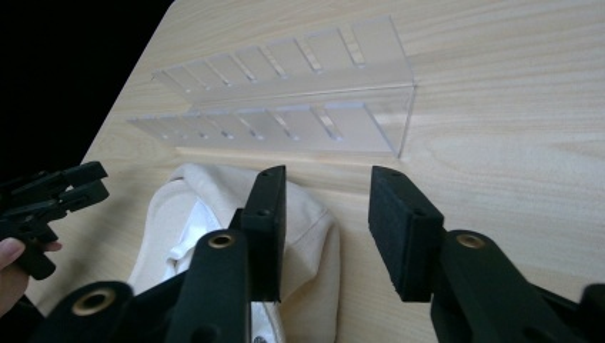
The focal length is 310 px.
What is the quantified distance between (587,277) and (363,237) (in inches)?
4.49

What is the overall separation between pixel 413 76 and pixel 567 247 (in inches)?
5.81

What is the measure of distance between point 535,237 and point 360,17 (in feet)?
0.80

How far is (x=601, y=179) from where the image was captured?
6.20 inches

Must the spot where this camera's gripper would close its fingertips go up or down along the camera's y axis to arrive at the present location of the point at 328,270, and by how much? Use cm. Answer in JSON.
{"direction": "down", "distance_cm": 5.3}

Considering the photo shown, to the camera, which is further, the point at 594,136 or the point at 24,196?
the point at 24,196

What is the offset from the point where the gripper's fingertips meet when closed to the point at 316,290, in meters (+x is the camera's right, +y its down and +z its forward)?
(0.000, 0.063, 0.073)

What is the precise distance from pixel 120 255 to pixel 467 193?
368mm

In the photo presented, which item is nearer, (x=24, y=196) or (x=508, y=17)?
(x=508, y=17)

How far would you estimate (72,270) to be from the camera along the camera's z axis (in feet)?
1.33

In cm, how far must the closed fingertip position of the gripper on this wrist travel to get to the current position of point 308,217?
9.2

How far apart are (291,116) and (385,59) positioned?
0.276ft

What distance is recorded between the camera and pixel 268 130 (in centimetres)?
25.1

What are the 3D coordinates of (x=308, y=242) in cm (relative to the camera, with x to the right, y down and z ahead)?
(0.5, 4.2, 18.6)

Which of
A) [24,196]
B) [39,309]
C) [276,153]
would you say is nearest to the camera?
[276,153]

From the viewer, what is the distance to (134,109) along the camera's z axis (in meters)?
0.51

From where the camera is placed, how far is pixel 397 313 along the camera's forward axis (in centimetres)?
18.1

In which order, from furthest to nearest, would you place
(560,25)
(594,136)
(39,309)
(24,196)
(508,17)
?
(39,309) > (24,196) > (508,17) > (560,25) > (594,136)

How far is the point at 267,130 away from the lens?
0.25 metres

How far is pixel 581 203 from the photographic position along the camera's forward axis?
0.16 m

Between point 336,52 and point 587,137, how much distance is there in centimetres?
16.5

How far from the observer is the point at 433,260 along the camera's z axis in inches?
3.02

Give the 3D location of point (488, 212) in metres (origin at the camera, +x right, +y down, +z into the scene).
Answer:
(0.108, 0.023, 0.178)

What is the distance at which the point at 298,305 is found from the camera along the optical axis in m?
0.18

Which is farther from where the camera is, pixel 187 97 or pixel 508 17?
pixel 187 97

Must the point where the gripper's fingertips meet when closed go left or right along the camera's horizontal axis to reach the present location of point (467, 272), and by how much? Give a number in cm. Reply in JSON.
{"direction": "right", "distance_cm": 2.4}

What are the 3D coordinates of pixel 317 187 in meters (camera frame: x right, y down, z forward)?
(0.013, 0.013, 0.250)
